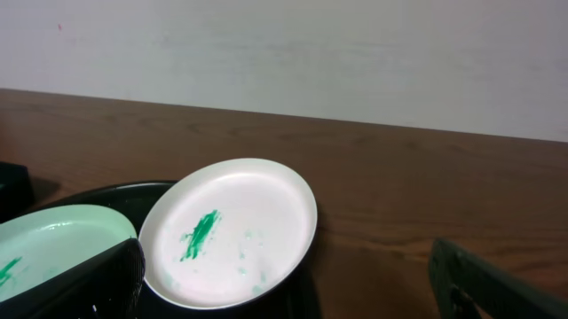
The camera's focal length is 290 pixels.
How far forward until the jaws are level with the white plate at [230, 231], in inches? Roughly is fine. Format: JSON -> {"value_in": 7}
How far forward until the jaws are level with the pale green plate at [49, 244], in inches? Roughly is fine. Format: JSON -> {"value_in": 7}
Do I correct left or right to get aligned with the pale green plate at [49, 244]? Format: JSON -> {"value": "left"}
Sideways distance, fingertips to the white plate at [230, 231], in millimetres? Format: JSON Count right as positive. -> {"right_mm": -54}
